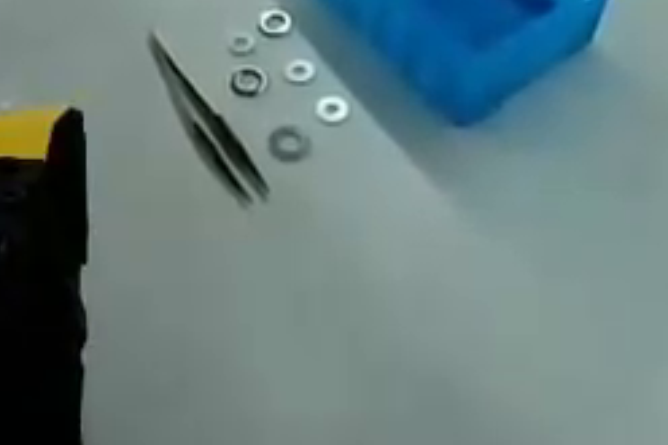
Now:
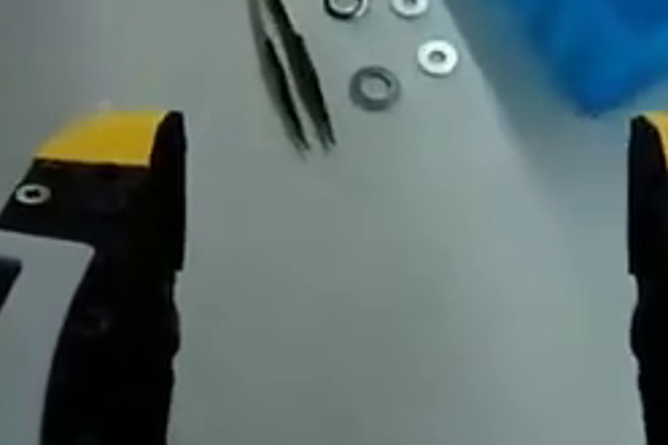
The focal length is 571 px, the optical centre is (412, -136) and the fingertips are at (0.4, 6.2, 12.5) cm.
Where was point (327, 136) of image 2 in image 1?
[263, 189]
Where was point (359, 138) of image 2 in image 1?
[285, 185]
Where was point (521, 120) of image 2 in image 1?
[409, 144]
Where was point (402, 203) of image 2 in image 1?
[332, 226]
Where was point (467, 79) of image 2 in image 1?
[359, 121]
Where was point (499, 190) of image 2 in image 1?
[403, 206]
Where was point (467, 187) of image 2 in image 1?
[379, 204]
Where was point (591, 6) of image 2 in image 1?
[445, 42]
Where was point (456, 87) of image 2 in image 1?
[352, 129]
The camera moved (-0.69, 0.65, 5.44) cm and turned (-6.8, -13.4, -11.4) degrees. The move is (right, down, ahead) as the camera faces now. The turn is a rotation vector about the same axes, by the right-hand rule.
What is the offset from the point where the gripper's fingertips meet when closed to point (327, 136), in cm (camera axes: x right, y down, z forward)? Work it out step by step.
Match in image 1: (263, 189)
Lens distortion: too large to triangulate
Depth: about 18.5 cm
Right of the camera: about -3.0 cm
Down from the camera: about 9.7 cm
From the fingertips = (right, down, depth) - fingertips = (-3.0, 9.7, 18.5) - (0.4, 6.2, 12.5) = (-3.4, 3.5, 6.0) cm
Between the fingers? no
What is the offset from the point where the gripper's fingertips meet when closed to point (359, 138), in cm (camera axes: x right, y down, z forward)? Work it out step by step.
Match in image 1: (285, 185)
Lens distortion: too large to triangulate
Depth: about 18.6 cm
Right of the camera: about -1.9 cm
Down from the camera: about 9.8 cm
From the fingertips = (right, down, depth) - fingertips = (-1.9, 9.8, 18.6) - (0.4, 6.2, 12.5) = (-2.3, 3.6, 6.1) cm
Between the fingers? no
